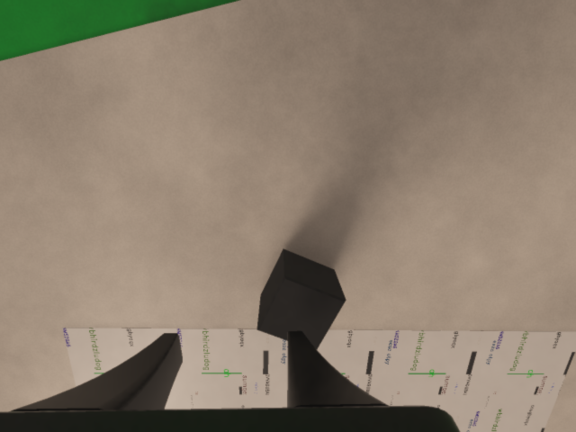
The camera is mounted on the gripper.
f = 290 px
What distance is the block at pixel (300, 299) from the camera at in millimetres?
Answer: approx. 126 millimeters
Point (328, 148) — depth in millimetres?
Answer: approx. 136 millimeters
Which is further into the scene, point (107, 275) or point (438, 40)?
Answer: point (107, 275)
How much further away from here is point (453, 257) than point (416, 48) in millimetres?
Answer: approx. 30 millimeters
